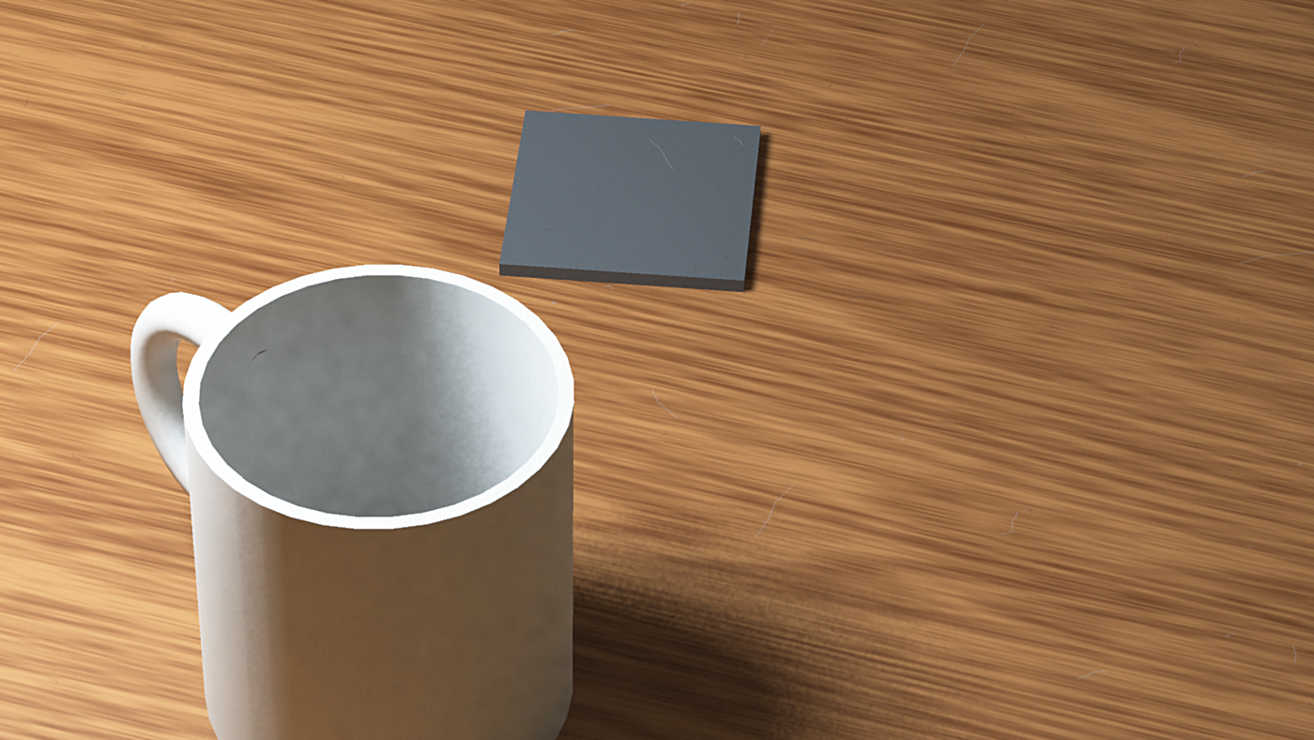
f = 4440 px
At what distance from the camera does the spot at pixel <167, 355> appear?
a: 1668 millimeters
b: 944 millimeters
b

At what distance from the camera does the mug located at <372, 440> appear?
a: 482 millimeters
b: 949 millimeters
b

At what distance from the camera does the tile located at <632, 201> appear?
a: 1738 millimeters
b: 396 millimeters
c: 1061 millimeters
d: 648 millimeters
c

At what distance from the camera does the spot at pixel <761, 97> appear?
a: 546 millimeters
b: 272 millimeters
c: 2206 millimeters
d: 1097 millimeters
d

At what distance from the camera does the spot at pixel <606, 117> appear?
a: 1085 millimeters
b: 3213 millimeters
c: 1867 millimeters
a

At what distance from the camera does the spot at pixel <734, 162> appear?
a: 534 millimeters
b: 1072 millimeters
b

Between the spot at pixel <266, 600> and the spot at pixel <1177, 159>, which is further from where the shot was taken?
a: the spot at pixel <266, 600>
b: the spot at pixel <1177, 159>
b

